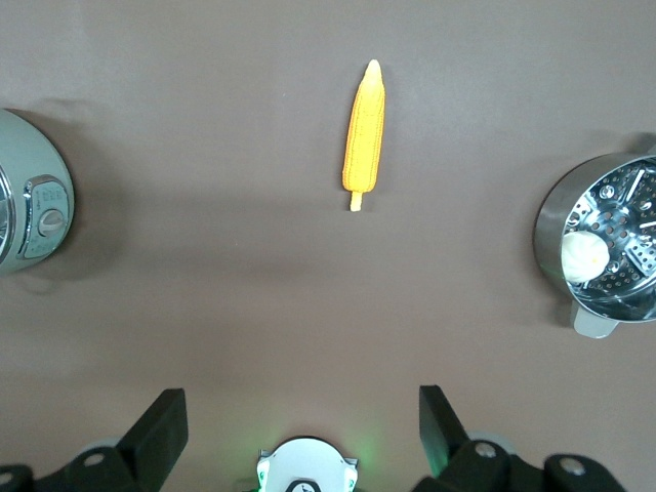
Prompt: Determine the axial distance between the fingertips and the corn. (Unit: inches) Roughly is fine. Reply in plain English.
Response: 16 inches along the approach axis.

Prompt: left or right to line up w/ the corn? Reply in plain English.
Response: I'd say right.

